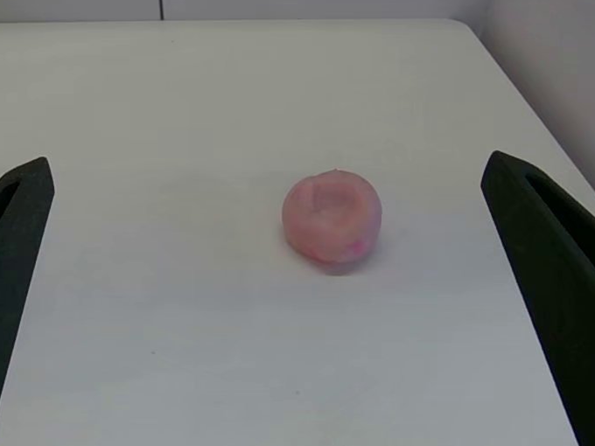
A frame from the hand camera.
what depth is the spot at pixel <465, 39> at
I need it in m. Close to 0.622 metres.
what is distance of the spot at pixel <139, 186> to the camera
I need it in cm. It's roughly 39.7 centimetres from the lens.
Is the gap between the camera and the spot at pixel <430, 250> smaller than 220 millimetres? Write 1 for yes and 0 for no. 0
